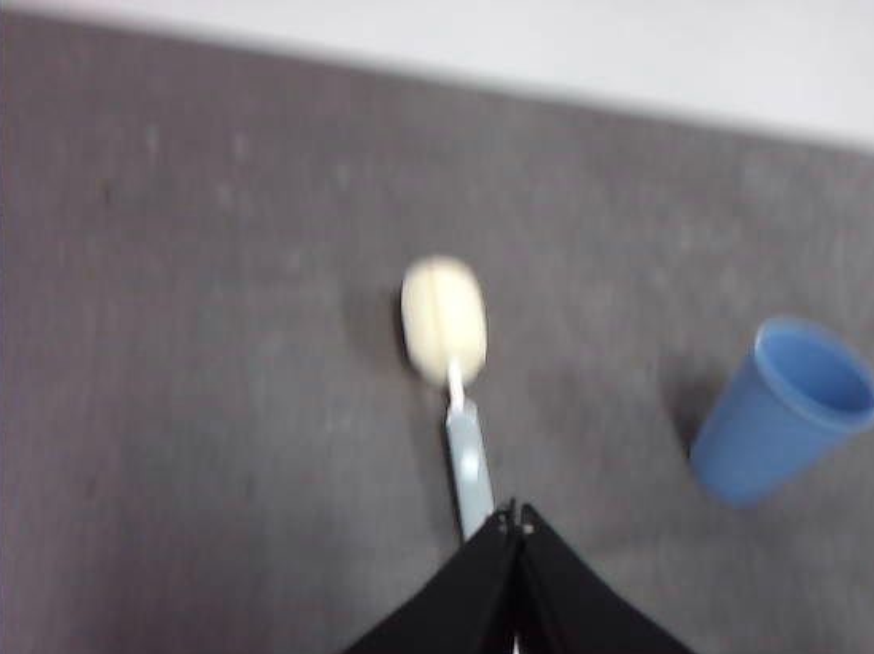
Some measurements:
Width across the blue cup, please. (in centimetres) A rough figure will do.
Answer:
approx. 7 cm
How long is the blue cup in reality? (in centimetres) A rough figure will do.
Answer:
approx. 12 cm
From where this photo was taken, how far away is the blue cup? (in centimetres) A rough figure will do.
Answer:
approx. 40 cm
